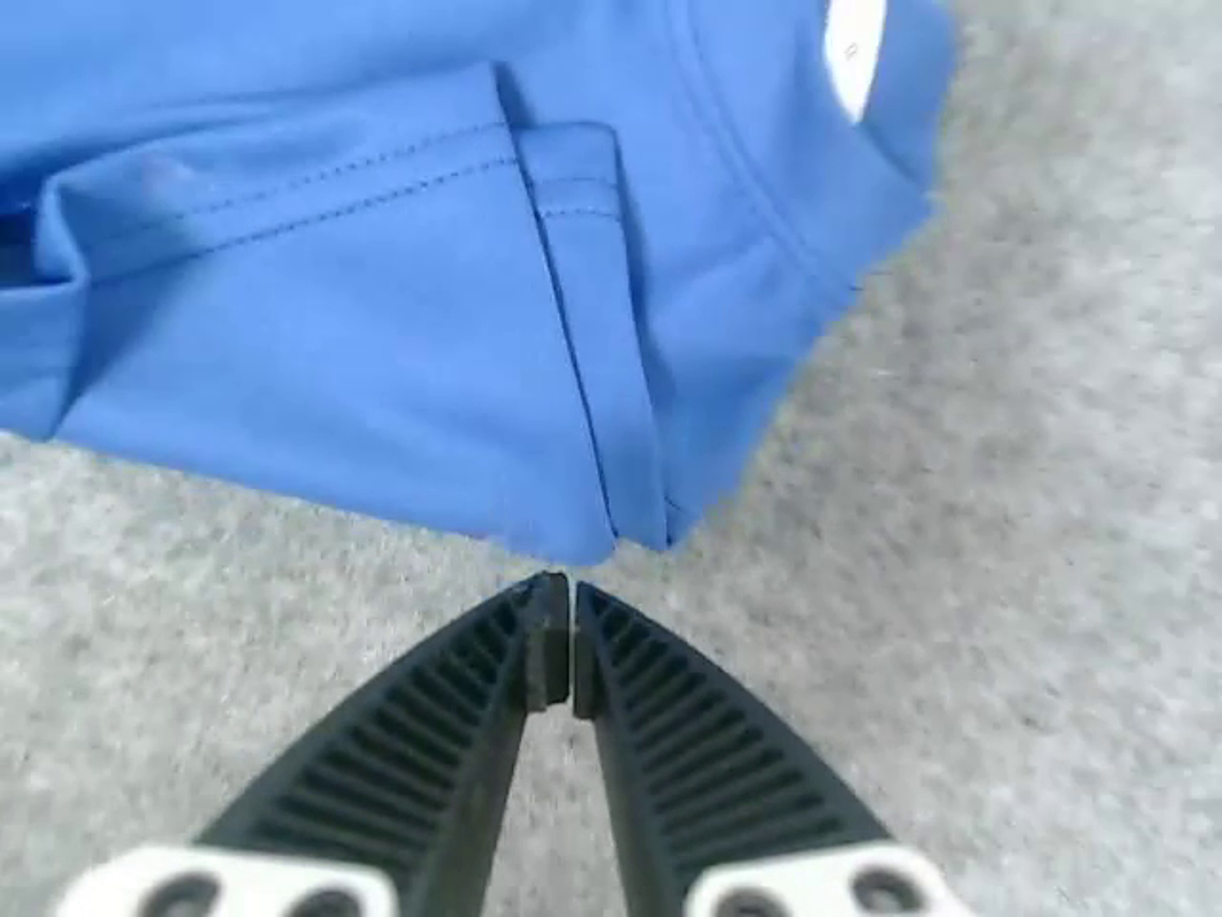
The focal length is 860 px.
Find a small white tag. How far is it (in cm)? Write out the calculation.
Pixel: (854, 46)
Endpoints: (824, 57), (878, 61)
Span in the image = √((878 − 824)² + (61 − 57)²) = 54 px
True span ≈ 1.0 cm
Distance = focal length × true span ÷ span in the image = 860 × 1.0 ÷ 54 = 15.9 cm
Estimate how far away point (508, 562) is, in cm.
18.0
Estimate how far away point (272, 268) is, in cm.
14.2
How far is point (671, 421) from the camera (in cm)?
16.2
